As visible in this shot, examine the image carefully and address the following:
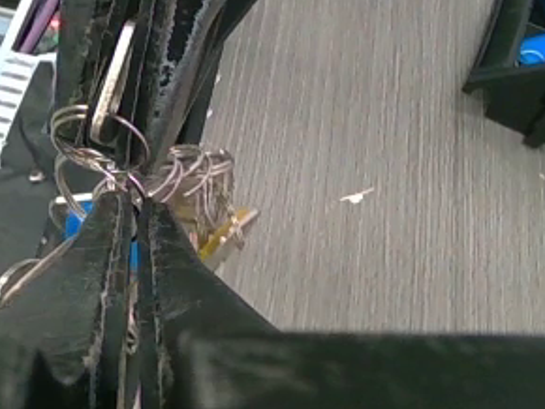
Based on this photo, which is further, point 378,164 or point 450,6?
point 450,6

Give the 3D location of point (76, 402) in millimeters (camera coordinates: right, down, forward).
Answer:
(-12, 12, 46)

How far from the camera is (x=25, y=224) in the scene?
40.0 centimetres

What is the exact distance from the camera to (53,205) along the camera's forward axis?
15.57 inches

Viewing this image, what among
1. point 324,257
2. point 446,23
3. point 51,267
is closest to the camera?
point 51,267

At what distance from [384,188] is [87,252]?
37.1cm

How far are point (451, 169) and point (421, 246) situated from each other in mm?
61

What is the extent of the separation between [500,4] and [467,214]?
0.501ft

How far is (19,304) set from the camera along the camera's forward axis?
88mm

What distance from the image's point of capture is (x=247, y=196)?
44.4 centimetres

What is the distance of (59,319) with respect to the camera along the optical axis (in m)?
0.083

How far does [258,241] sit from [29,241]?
13.0cm

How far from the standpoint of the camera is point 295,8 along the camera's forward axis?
51.9cm

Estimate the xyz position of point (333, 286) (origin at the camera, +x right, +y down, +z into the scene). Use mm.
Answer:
(32, 45, 430)

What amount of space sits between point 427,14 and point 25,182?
0.311m

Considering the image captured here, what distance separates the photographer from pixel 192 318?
8.7cm

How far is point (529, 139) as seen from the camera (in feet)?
1.638

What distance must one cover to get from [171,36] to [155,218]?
0.032 meters

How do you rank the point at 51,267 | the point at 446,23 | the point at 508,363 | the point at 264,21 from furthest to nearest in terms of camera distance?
the point at 446,23 → the point at 264,21 → the point at 51,267 → the point at 508,363

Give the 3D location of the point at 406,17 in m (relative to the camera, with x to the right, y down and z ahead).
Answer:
(0.095, -0.134, 0.537)

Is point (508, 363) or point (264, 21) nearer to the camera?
point (508, 363)

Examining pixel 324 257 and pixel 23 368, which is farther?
pixel 324 257

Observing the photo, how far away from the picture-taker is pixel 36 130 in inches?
16.81
